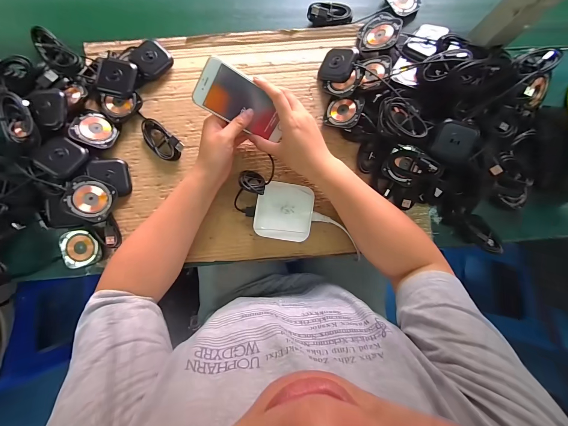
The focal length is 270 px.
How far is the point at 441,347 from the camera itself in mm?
284

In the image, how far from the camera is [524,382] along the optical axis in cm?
23.2

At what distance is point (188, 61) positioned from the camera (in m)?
0.45

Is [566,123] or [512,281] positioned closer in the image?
[566,123]

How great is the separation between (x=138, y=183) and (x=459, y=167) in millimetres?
510

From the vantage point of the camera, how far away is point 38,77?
40.0 cm

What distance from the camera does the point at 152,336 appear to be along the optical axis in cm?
32.5

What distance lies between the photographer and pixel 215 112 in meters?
0.37

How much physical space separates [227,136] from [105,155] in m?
0.21

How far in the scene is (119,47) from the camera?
0.45 m

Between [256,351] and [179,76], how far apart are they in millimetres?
440

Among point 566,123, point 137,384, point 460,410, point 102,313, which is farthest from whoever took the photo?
point 566,123

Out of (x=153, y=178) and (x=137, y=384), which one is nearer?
(x=137, y=384)

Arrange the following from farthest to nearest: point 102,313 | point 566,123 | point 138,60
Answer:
1. point 566,123
2. point 138,60
3. point 102,313

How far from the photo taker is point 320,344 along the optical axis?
0.32 m

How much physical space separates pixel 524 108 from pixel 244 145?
47.0 centimetres

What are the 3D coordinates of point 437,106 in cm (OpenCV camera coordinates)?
(23.3, -16.2, 40.4)

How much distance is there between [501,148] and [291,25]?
412 millimetres

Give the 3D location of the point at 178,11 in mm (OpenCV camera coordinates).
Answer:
(-196, -375, 494)

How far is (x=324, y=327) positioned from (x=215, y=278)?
0.31 meters

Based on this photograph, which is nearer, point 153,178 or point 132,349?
point 132,349

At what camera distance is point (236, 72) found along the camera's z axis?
353mm

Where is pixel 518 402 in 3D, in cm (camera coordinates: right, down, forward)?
(19.0, 15.3, 21.5)
